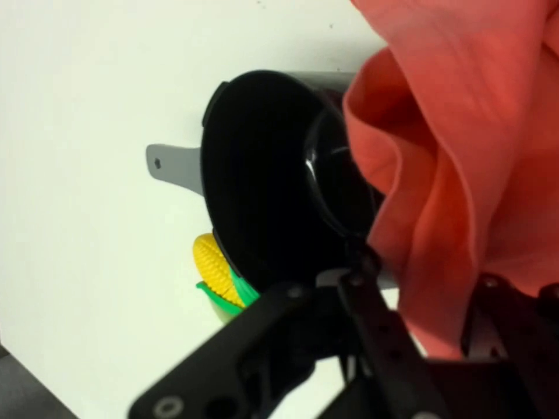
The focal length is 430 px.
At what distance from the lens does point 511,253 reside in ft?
0.557

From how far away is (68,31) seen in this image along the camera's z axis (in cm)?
42.9

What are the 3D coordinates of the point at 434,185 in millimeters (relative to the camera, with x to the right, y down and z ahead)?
(51, -8, 136)

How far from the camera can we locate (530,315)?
98 millimetres

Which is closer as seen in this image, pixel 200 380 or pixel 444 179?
pixel 200 380

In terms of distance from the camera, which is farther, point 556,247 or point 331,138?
point 331,138

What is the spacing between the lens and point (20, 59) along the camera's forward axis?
498mm

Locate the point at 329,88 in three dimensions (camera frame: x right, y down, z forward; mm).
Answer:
(22, -53, 187)

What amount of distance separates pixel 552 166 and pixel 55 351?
0.648 m

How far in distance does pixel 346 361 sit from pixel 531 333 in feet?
0.145

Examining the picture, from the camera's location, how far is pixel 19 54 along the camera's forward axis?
49.7 cm

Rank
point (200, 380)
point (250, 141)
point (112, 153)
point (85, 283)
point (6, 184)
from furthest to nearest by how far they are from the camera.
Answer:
point (6, 184) > point (85, 283) > point (112, 153) > point (250, 141) > point (200, 380)

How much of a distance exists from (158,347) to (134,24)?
0.308 m

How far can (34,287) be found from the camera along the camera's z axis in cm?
61.4

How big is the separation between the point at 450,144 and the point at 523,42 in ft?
0.143

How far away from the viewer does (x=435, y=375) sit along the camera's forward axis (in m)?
0.088

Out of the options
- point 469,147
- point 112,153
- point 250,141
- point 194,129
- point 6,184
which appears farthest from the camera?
point 6,184

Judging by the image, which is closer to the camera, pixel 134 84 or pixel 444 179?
pixel 444 179

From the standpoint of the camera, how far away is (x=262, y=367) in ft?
0.334

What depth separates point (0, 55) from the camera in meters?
0.525

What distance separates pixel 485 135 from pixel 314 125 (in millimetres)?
134

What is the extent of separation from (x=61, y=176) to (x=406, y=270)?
46.3 centimetres

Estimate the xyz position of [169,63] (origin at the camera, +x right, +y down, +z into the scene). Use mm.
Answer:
(-87, -117, 352)
